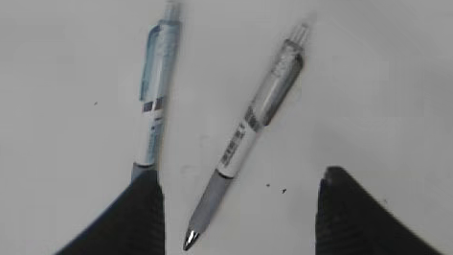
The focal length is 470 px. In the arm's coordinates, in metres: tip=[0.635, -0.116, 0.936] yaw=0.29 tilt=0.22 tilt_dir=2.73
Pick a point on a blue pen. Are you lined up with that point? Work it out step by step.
Blue pen: pixel (157, 97)
Spot straight below the gripper: (276, 58)
Offset right in the picture ~ -0.067 m
Offset up in the picture ~ -0.024 m
Picture right, in the arm's axes = (cos(yaw), sin(yaw)) = (cos(0.29), sin(0.29)) = (0.958, 0.286)
Picture up, in the arm's axes = (-sin(yaw), cos(yaw)) = (-0.286, 0.958)
Move = offset right * picture right + offset up * picture up = -0.067 * (0.958, 0.286) + (-0.024) * (-0.286, 0.958) = (-0.057, -0.042) m
Target = tip + move = (0.635, -0.116) + (-0.057, -0.042) = (0.578, -0.158) m
Distance to move = sqrt((-0.057)**2 + (-0.042)**2) = 0.071 m
Lined up (within 0.02 m)? 0.071 >= 0.02, so no
